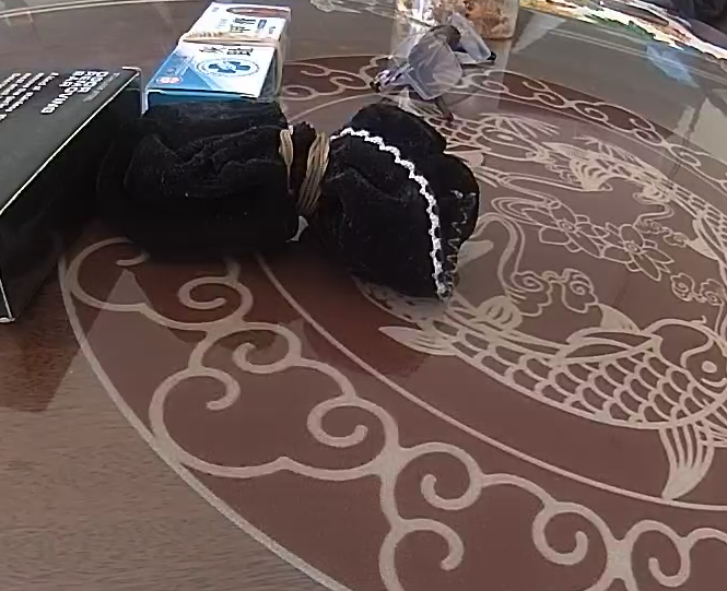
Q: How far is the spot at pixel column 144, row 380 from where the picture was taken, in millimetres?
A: Looks like 151 mm.
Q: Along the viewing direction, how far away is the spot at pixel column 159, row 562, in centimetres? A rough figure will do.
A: The spot at pixel column 159, row 562 sits about 12 cm away.
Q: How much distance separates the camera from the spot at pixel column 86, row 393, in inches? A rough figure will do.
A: 6 in.
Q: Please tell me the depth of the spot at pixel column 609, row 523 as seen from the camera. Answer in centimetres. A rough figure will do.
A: I'd say 14 cm.
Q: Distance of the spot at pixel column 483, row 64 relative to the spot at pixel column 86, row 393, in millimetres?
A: It's about 314 mm.
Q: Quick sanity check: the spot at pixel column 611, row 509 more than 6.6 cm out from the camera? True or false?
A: True.
